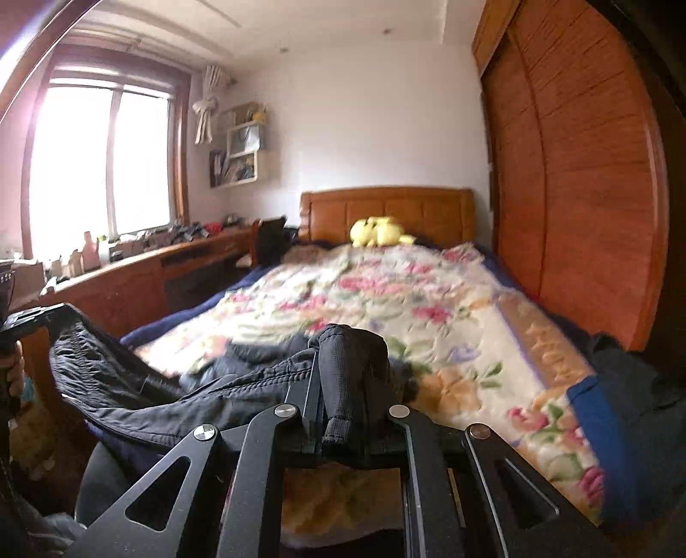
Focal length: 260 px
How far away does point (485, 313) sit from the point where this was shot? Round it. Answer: 74 centimetres
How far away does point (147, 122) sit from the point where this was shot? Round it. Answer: 139 centimetres
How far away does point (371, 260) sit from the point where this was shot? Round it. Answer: 166 centimetres
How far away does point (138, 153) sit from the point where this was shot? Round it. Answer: 141 centimetres
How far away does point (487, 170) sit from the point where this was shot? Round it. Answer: 173 centimetres
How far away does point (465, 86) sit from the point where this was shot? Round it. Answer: 154 centimetres
